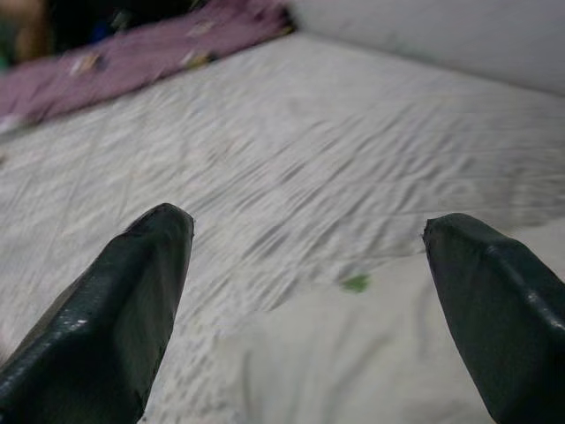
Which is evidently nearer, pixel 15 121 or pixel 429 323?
pixel 429 323

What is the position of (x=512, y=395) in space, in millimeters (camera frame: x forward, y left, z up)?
(68, -43, -35)

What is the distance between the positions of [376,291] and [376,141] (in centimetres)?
54.9

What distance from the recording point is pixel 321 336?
0.337 m

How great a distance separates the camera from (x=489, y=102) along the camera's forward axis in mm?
1023

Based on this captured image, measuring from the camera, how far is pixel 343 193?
2.298ft

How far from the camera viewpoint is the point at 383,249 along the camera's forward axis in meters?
0.596

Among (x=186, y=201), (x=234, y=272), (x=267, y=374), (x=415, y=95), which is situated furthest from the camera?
(x=415, y=95)

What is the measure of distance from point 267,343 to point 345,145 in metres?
0.566

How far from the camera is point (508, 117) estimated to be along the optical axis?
95.8 centimetres

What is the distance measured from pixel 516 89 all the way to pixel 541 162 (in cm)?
40.8

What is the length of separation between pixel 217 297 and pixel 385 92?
818 mm

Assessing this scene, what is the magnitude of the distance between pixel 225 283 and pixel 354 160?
1.348ft

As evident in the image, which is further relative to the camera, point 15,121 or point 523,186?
point 15,121

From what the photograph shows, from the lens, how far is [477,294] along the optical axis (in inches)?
3.06

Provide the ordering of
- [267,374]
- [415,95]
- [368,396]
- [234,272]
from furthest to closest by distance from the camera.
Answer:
[415,95]
[234,272]
[267,374]
[368,396]

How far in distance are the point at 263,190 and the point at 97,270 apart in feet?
2.101

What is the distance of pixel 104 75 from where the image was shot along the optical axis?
1.087m

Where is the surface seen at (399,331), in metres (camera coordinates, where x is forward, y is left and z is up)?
(0.316, -0.102, -0.109)

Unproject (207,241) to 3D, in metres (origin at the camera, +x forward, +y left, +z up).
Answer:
(0.598, 0.128, -0.056)

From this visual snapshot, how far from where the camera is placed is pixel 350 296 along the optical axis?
0.375m

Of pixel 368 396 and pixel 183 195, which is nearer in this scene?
pixel 368 396

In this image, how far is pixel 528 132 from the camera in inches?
35.64
